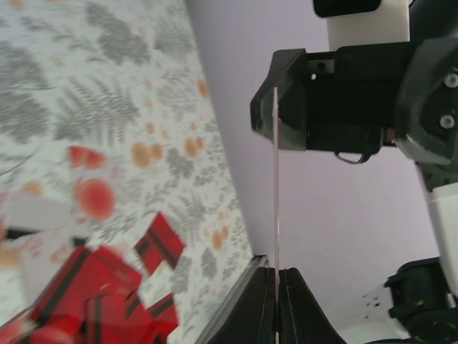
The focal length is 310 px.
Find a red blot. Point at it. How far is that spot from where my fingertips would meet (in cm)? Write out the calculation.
Where the fingertips would meet: at (277, 283), depth ~ 9.5 cm
Red blot: at (96, 200), depth ~ 38.1 cm
Forward = object depth - fingertip depth = 38.1 - 9.5 = 28.6 cm
Right of the fingertips ~ -21.9 cm
Down from the fingertips ~ 0.2 cm
Total distance = sqrt(forward**2 + right**2 + down**2) = sqrt(28.6**2 + (-21.9)**2 + 0.2**2) = 36.0 cm
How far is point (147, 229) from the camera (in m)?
0.454
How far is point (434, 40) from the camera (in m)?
0.158
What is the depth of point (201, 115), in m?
0.678
